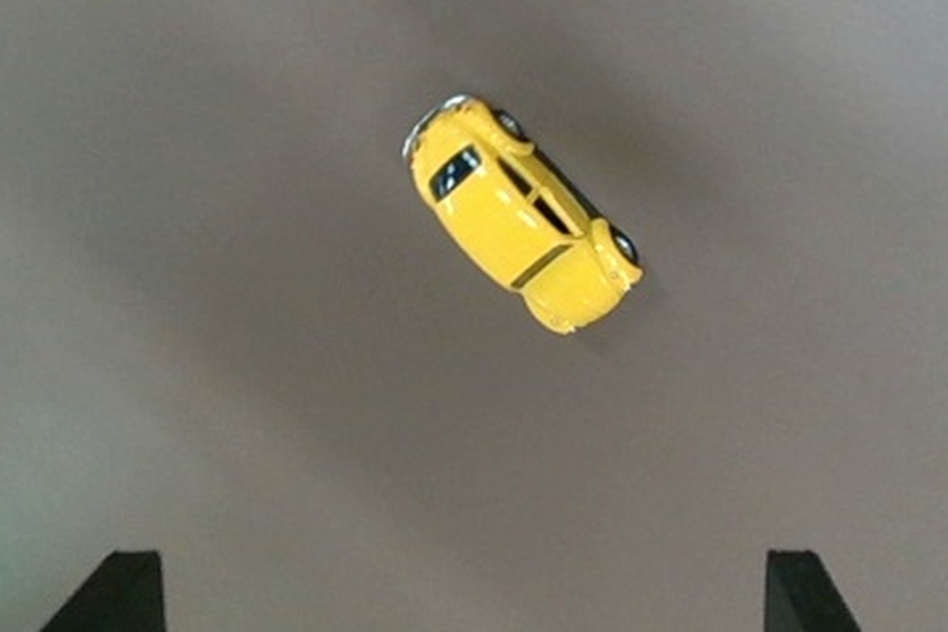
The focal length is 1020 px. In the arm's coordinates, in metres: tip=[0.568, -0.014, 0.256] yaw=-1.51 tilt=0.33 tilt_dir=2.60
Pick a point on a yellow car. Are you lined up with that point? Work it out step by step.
Yellow car: pixel (533, 233)
Where the gripper would land: (629, 110)
Error right in the picture ≈ -0.031 m
Error up in the picture ≈ -0.038 m
Picture right, in the arm's axes = (cos(yaw), sin(yaw)) = (cos(-1.51), sin(-1.51)) = (0.061, -0.998)
Picture up, in the arm's axes = (-sin(yaw), cos(yaw)) = (0.998, 0.061)
Move = error right * picture right + error up * picture up = -0.031 * (0.061, -0.998) + (-0.038) * (0.998, 0.061) = (-0.040, 0.029) m
New position = tip + move = (0.568, -0.014) + (-0.040, 0.029) = (0.528, 0.015) m
Distance to move = sqrt((-0.040)^2 + 0.029^2) = 0.049 m
Lined up (within 0.02 m)? 0.049 >= 0.02, so no
